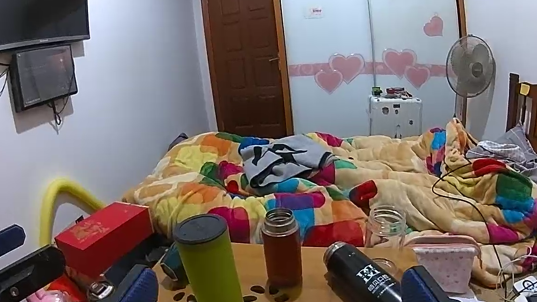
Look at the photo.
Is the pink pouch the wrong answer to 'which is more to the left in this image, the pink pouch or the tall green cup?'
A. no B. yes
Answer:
B
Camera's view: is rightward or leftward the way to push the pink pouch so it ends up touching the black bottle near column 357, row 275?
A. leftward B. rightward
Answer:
A
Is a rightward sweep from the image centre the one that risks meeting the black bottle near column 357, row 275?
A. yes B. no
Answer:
A
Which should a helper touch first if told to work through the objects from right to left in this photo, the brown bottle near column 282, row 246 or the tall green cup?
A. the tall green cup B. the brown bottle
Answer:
B
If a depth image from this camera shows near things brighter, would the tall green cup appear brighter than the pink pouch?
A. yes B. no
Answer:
A
